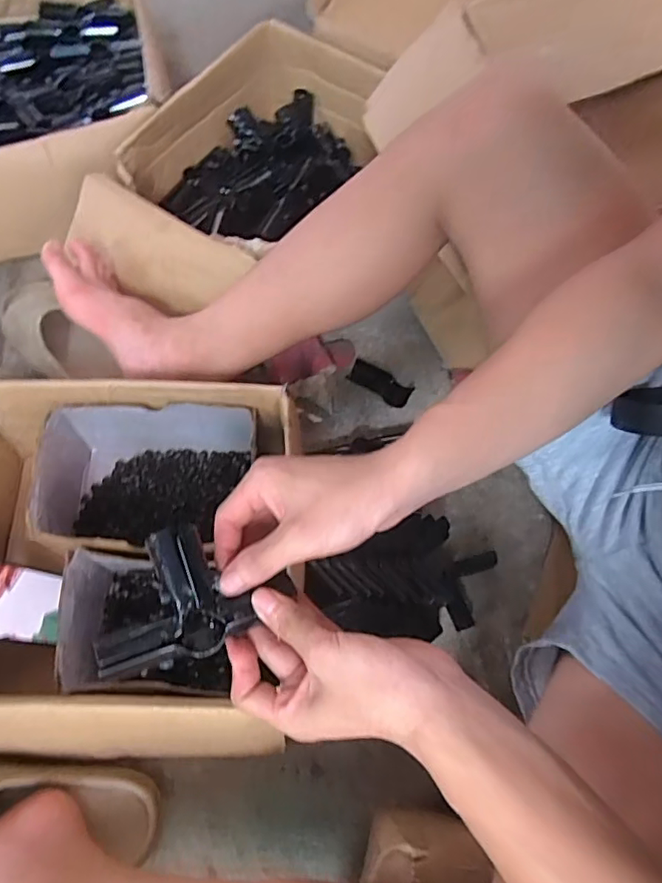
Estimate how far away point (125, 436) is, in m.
0.534
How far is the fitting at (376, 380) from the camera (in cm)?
69.4
